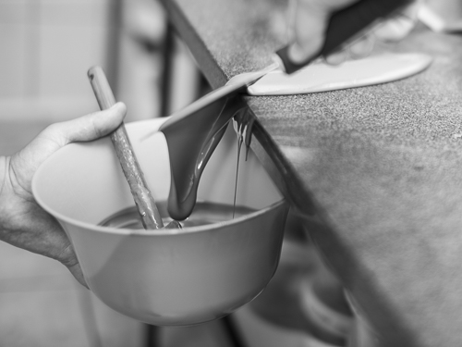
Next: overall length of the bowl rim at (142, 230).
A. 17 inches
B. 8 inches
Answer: B.
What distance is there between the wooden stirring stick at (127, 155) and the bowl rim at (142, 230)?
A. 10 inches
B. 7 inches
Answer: B.
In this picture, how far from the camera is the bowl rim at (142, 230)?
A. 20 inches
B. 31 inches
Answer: B.
